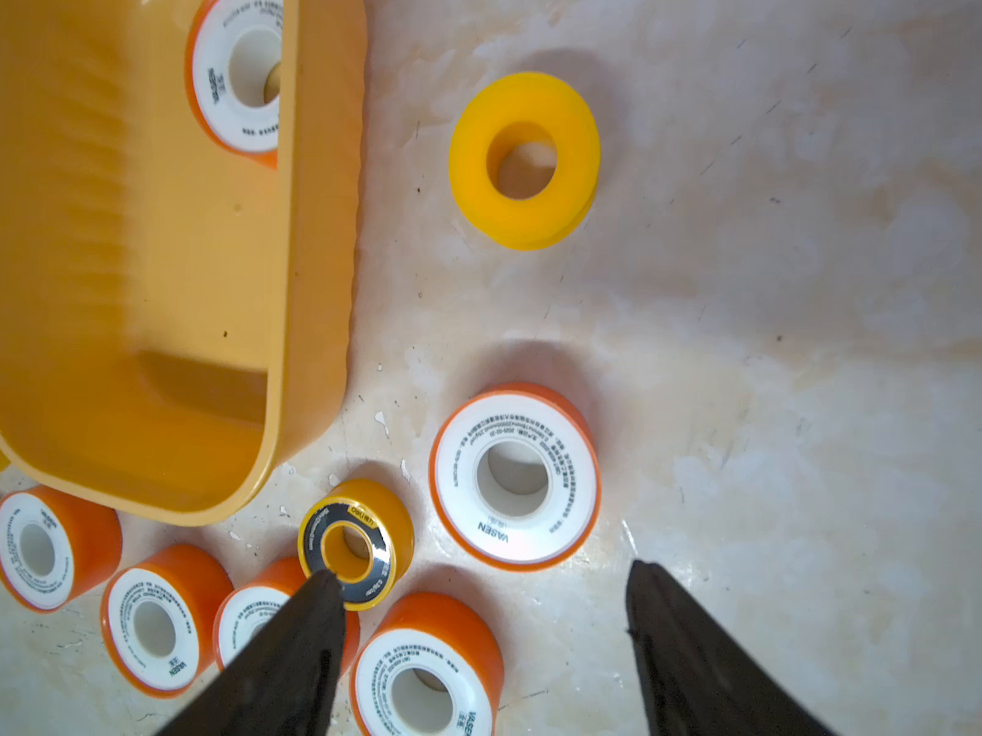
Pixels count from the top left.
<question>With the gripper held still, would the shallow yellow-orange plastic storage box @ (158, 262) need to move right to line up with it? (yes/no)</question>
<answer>Yes</answer>
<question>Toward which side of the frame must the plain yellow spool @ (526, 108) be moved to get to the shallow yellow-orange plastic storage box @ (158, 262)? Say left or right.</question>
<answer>Left</answer>
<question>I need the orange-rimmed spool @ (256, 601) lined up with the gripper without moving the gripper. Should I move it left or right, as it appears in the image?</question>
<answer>Right</answer>
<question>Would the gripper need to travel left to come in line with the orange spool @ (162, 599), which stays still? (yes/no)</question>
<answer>Yes</answer>
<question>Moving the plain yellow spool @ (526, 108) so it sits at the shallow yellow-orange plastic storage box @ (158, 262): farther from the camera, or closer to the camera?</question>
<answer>Farther</answer>
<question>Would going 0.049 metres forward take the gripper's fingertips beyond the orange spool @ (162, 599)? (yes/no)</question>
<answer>No</answer>
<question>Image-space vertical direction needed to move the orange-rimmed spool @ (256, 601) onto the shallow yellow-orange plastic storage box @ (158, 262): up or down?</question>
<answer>Up</answer>
